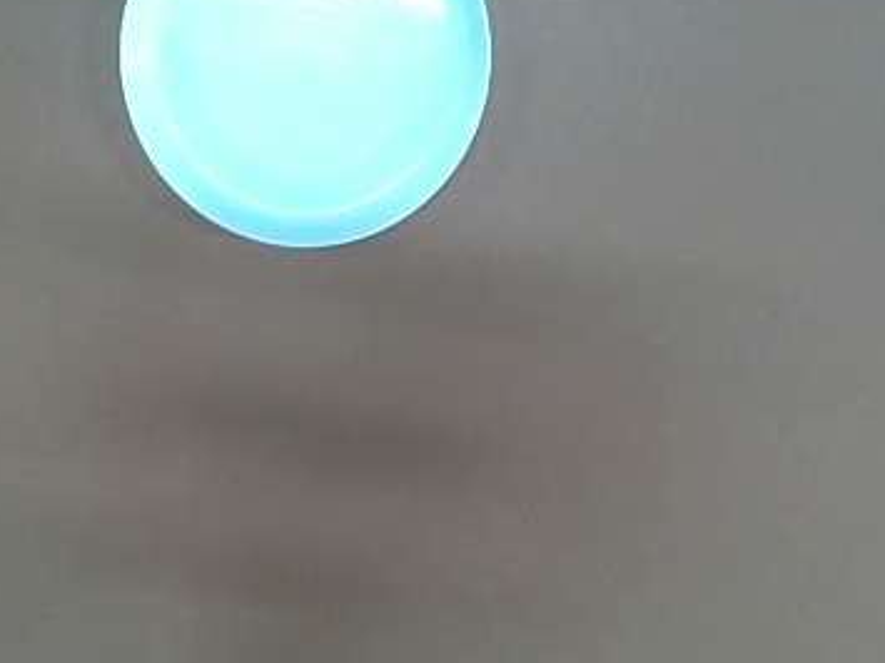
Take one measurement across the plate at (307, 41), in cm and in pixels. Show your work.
Physical span ~ 18.5 cm
Opposite edges: (120, 53), (489, 53)
Apparent span = 489 - 120 = 369 px
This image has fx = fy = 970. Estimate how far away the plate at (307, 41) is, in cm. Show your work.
Distance = focal length * physical span / apparent span = 970 * 18.5 / 369 = 48.6 cm
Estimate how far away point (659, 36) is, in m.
0.49
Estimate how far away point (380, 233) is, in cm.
52.2
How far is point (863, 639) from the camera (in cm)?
58.6
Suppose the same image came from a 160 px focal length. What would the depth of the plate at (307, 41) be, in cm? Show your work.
Distance = focal length * physical span / apparent span = 160 * 18.5 / 369 = 8.0 cm
